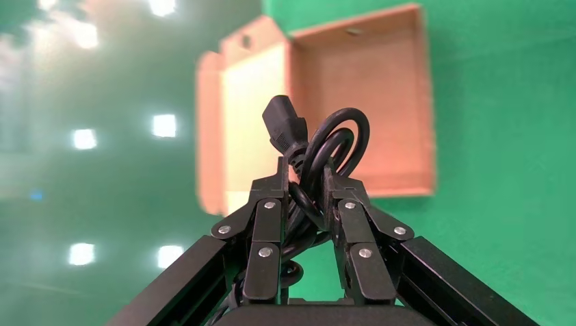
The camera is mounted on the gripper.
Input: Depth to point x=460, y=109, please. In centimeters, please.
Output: about 38.6 cm
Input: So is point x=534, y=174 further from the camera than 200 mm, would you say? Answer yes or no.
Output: yes
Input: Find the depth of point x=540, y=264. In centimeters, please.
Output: about 34.6 cm
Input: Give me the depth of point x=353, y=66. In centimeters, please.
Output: about 43.2 cm
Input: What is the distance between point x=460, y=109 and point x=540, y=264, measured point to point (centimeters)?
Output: about 20.7 cm
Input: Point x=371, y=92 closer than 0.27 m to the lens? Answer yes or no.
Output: no
